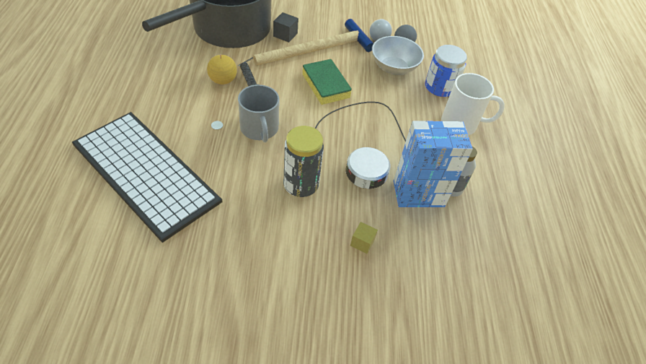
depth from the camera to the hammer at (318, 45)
Maybe 1198 mm.

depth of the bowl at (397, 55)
Maybe 1220 mm.

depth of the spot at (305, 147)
Maybe 837 mm.

